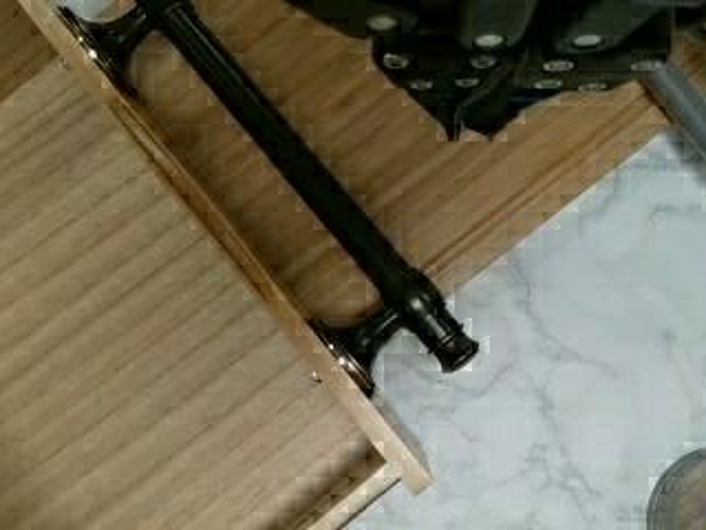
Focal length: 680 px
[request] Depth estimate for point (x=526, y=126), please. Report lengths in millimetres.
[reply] Somewhere near 431 millimetres.
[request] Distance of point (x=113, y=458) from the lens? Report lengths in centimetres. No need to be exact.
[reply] About 42 centimetres from the camera.
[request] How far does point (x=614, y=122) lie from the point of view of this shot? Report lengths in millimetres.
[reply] About 428 millimetres.
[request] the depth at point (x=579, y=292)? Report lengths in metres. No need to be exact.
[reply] About 0.43 metres from the camera.
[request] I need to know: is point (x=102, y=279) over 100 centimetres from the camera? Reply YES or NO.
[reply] NO.
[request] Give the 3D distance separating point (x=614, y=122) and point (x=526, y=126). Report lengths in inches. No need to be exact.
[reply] Straight line: 2 inches.
